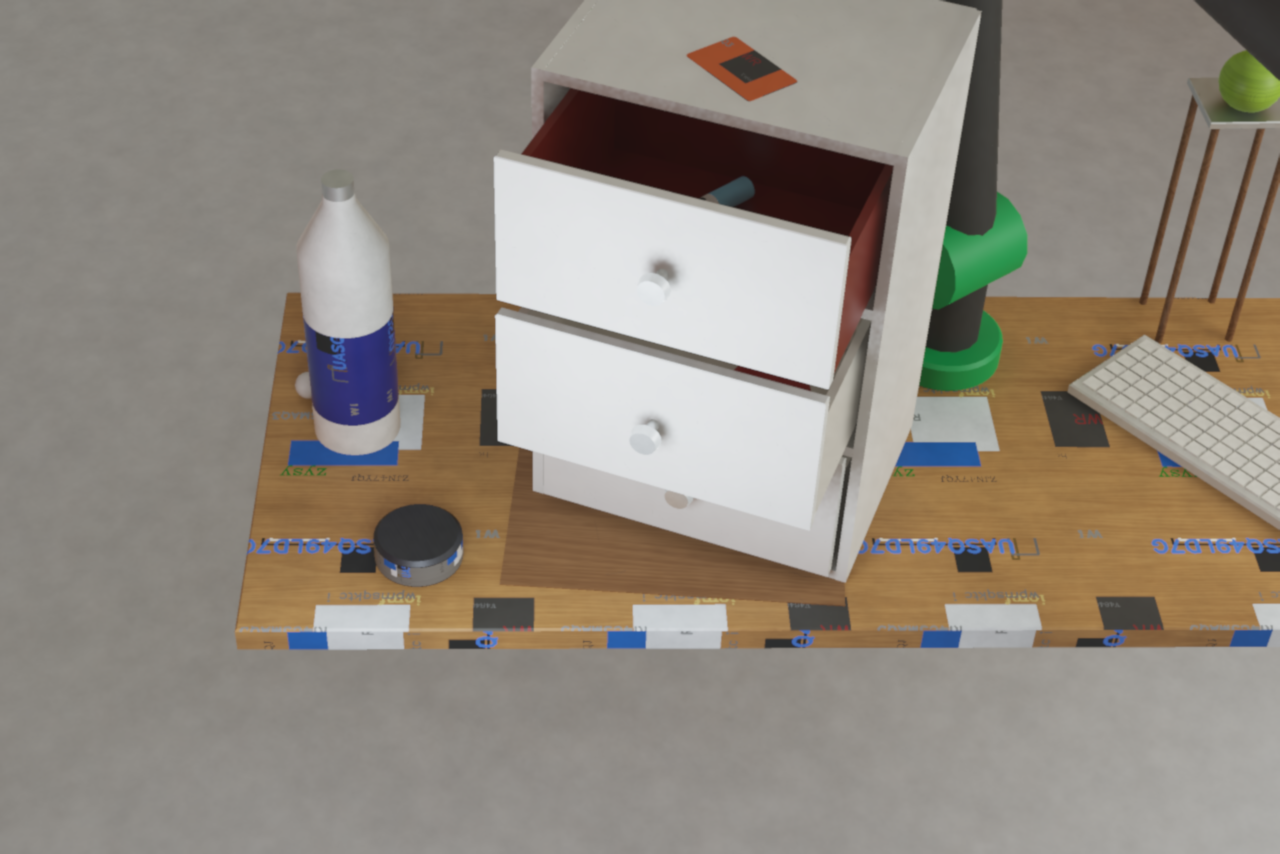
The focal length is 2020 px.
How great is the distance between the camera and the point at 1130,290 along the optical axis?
350.7 centimetres

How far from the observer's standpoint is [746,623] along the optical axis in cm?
190.4

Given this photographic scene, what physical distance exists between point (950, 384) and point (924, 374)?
0.098 ft

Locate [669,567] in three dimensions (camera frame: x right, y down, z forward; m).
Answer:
(0.028, 0.136, 1.952)

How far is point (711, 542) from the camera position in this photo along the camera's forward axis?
196.1 cm

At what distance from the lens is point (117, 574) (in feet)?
9.633

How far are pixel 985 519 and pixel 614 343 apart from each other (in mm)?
511

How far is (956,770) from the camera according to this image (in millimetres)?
2723

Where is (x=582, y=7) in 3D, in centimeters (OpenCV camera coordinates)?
(-5.0, -36.6, 176.4)

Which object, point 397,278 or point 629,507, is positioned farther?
point 397,278

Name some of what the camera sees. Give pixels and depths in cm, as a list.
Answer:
- can (418,545): 191.6 cm

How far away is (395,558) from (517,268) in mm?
361

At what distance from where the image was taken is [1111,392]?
2.140 meters

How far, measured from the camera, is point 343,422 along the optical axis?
6.648 ft

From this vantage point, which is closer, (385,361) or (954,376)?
(385,361)

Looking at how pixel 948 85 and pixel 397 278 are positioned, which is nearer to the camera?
pixel 948 85

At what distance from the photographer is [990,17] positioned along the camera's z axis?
75.90 inches

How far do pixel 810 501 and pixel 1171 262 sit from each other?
6.682 feet
